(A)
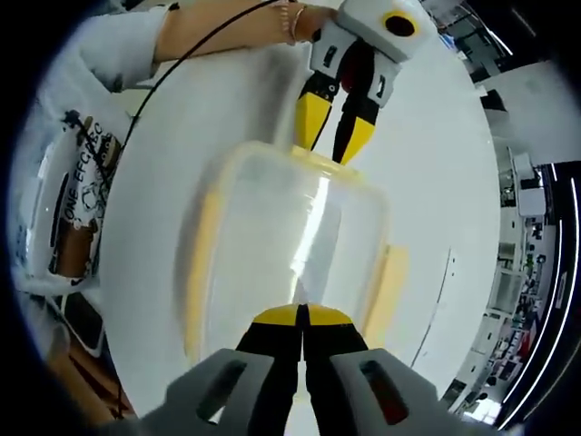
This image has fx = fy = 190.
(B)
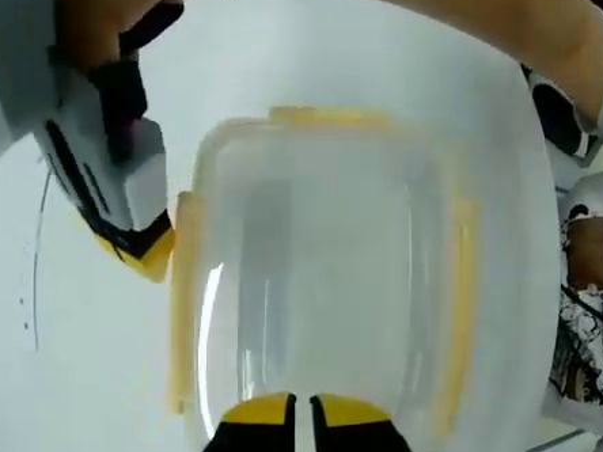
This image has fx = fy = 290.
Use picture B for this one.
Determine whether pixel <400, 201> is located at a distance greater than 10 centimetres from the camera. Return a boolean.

True

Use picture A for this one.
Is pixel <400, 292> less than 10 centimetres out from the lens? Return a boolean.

False

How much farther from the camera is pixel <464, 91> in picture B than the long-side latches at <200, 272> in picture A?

4.3 centimetres.

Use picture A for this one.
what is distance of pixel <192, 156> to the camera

~16.6 centimetres.

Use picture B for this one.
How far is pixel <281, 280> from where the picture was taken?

~19.9 centimetres.

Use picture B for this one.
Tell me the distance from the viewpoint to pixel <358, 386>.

~17.9 centimetres.

